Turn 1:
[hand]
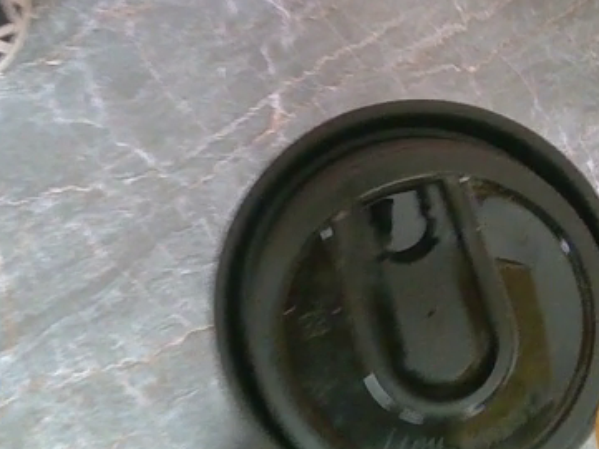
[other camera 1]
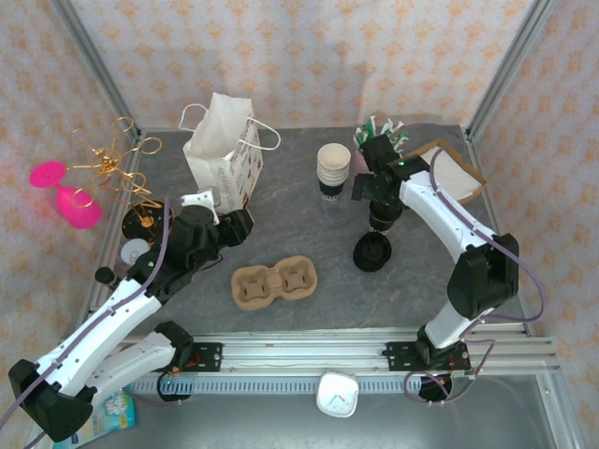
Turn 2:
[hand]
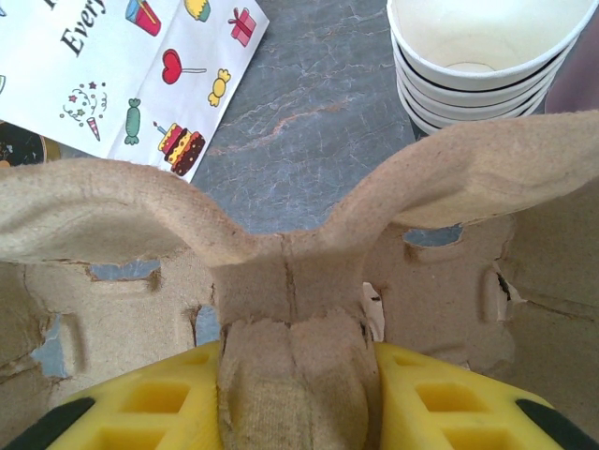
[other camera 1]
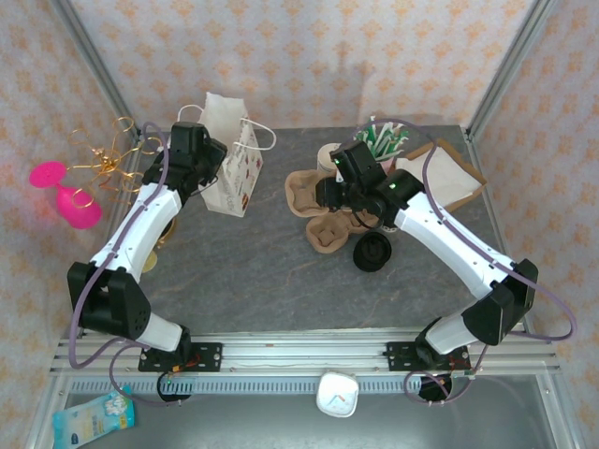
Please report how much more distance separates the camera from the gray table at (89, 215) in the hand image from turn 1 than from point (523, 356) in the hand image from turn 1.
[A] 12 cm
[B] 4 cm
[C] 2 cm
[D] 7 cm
A
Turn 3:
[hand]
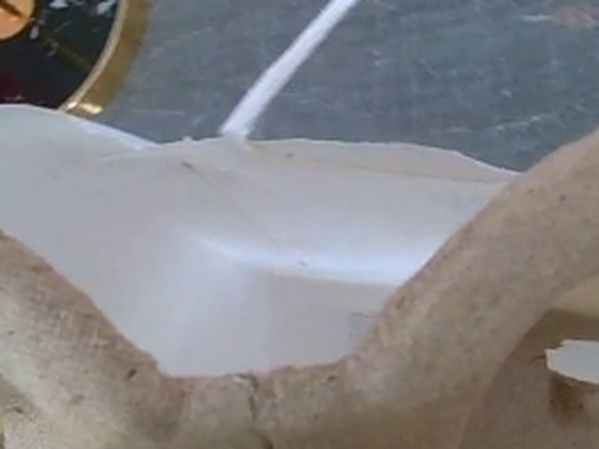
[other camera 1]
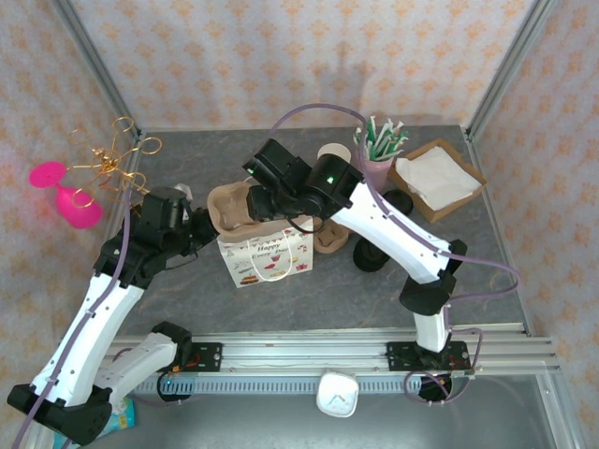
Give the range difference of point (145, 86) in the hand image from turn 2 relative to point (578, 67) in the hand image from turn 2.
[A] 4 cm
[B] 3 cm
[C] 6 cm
C
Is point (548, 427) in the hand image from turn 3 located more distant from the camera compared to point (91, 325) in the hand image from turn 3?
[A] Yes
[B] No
A
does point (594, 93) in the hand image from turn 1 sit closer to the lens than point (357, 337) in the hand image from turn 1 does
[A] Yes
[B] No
B
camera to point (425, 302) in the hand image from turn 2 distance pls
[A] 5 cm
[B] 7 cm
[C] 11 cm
C
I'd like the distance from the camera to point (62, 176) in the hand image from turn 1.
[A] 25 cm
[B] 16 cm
A
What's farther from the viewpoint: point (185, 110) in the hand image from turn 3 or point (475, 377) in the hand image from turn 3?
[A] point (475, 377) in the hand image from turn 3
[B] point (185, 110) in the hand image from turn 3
B
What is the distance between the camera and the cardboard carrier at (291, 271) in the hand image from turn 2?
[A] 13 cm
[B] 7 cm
B
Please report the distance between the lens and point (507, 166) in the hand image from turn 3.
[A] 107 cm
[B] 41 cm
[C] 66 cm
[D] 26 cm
B
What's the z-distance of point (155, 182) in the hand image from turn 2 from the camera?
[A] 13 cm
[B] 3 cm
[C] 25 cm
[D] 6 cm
D
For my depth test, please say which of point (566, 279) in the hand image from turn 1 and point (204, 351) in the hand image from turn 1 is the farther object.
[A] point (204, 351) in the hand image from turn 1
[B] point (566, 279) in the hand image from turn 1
A
